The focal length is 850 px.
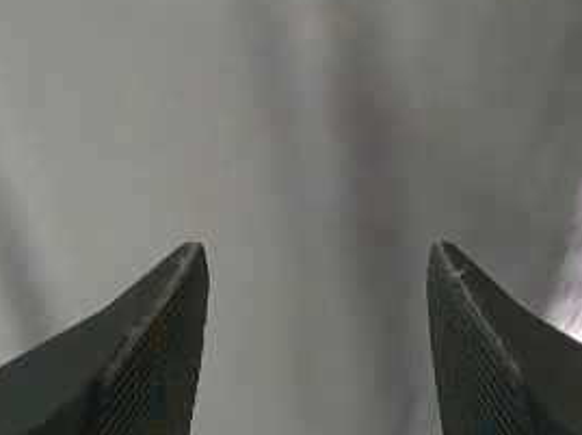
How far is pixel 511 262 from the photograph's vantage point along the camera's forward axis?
0.208 meters

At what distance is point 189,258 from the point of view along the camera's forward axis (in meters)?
0.137

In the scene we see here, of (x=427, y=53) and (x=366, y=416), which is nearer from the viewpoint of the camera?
(x=427, y=53)

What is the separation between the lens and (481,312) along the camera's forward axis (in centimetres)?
10.9

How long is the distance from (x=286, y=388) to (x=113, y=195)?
0.237 ft

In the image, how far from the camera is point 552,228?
203 mm

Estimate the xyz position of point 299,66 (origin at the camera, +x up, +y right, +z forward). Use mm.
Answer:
(39, 2, 214)

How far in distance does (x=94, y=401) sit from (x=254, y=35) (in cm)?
14.8

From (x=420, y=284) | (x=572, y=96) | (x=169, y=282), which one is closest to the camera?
(x=169, y=282)

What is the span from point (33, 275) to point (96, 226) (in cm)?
2.8

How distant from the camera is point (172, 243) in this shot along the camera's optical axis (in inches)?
9.42

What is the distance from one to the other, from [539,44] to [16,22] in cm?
14.4

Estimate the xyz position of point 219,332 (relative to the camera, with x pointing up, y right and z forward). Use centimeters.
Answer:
(-3.1, -2.0, 24.0)

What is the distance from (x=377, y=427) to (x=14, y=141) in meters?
0.131

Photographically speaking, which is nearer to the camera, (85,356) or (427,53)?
(85,356)

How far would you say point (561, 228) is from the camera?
202mm

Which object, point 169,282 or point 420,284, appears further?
point 420,284

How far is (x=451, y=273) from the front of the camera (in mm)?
126

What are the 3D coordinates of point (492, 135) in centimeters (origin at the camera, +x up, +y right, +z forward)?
(2.0, 4.8, 20.2)

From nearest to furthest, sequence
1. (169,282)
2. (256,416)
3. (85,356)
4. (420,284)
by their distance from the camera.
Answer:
(85,356)
(169,282)
(420,284)
(256,416)

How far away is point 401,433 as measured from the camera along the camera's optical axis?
23.0cm

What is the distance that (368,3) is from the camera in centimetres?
20.4

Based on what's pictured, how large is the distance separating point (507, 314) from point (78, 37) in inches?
6.45
